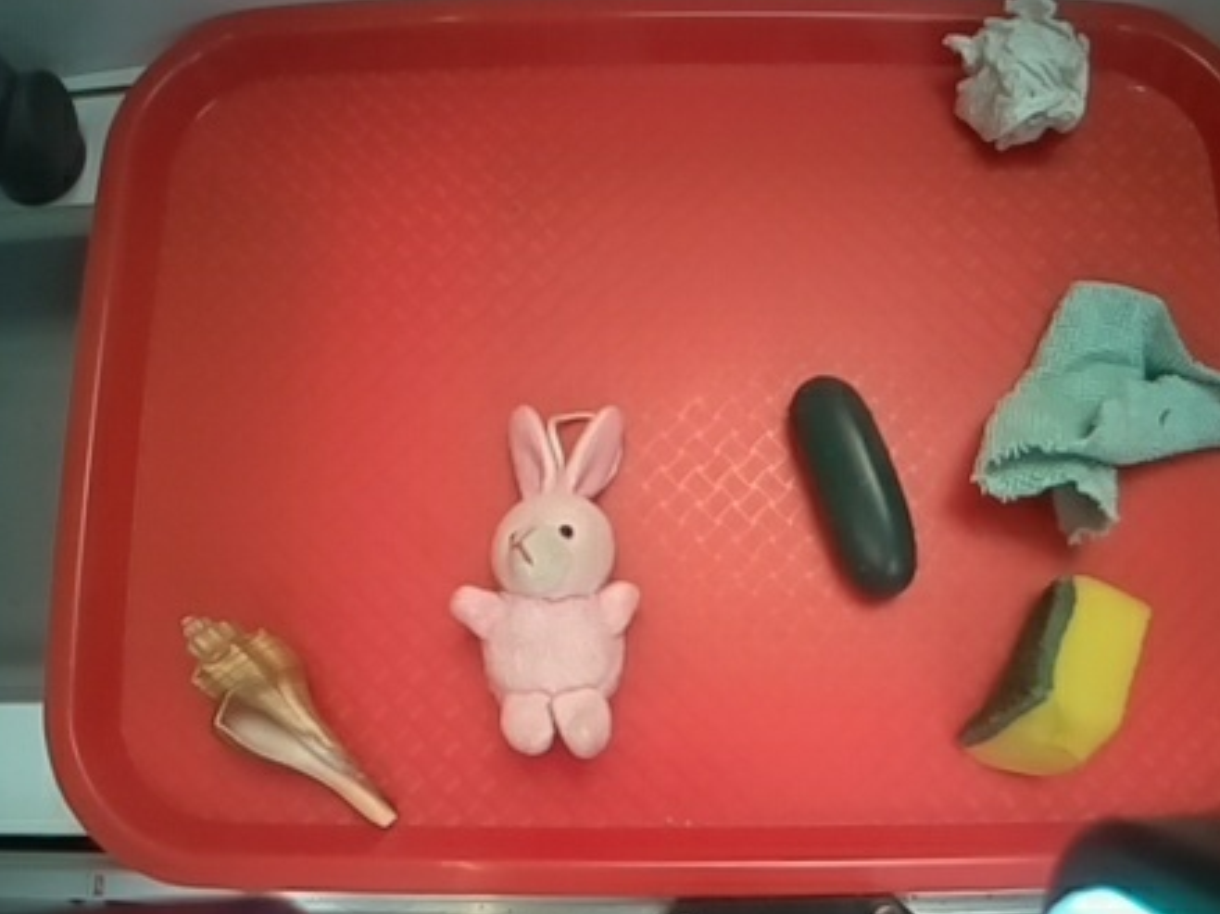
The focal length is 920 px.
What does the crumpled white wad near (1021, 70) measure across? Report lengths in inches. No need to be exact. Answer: Something like 2 in.
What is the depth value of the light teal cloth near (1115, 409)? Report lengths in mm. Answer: That's 266 mm.
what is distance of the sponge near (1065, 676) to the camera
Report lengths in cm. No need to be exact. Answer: 26 cm from the camera.
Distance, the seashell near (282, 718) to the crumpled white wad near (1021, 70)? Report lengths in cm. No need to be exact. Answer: Looks like 31 cm.
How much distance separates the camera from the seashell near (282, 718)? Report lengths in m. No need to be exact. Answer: It's 0.26 m away.
